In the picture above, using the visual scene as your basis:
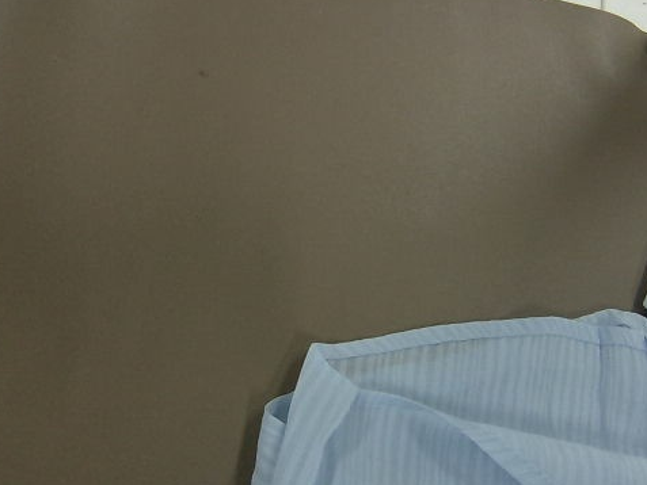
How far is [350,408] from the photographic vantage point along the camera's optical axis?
0.257 metres

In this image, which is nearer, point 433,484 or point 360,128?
point 433,484

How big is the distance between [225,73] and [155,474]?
6.96 inches

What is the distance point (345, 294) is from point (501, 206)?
3.71 inches

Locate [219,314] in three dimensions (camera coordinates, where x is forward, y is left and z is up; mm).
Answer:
(258, 43, -30)

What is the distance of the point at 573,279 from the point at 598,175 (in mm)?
64

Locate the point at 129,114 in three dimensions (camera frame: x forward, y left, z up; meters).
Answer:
(0.276, 0.085, 0.056)

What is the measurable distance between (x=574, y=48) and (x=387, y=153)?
141mm

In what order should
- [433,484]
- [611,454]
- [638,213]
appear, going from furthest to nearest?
1. [638,213]
2. [611,454]
3. [433,484]

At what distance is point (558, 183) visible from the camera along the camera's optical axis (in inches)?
12.67

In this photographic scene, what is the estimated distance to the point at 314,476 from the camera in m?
0.246

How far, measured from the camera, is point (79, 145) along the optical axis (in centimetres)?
26.6

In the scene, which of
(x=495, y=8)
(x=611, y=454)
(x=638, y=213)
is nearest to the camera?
(x=611, y=454)

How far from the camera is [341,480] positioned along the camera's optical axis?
0.813ft

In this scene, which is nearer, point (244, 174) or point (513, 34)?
point (244, 174)

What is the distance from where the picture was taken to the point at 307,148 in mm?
293

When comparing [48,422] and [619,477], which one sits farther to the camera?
[619,477]

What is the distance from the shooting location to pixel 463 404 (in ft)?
0.893

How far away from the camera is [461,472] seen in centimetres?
26.1

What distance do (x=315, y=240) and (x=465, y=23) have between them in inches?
6.19

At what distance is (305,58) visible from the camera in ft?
1.014

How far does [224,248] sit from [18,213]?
0.269 ft

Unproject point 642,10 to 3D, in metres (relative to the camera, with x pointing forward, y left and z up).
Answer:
(0.536, -0.274, 0.200)
